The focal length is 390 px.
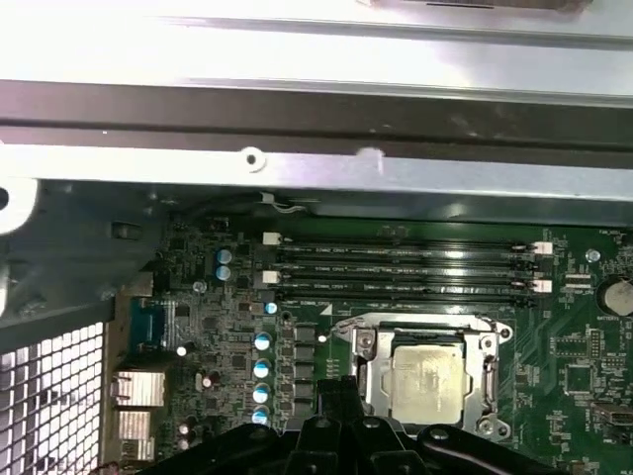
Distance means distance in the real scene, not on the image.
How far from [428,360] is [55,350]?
177 millimetres

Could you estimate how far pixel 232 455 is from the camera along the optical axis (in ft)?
0.309

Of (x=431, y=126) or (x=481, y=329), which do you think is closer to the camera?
(x=431, y=126)

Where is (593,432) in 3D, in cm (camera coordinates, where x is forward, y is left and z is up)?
(22.6, -16.2, -11.1)

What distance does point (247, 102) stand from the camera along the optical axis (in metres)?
0.075

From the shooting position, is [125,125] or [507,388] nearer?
[125,125]

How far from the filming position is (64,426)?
15.5cm

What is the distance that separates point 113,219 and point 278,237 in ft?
0.293

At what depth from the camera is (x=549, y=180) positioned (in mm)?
77

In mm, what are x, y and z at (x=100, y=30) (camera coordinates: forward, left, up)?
(246, 136, 134)

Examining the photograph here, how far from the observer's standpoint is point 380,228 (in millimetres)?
224

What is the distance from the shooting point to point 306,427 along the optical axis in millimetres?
109

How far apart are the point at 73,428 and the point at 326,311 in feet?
0.425

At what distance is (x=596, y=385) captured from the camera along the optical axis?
0.743ft

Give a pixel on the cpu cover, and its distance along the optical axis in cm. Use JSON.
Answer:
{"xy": [364, 368], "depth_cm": 21.8}

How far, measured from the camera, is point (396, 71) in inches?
10.03

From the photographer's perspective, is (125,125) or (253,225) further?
(253,225)

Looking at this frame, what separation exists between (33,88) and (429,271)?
0.646 feet
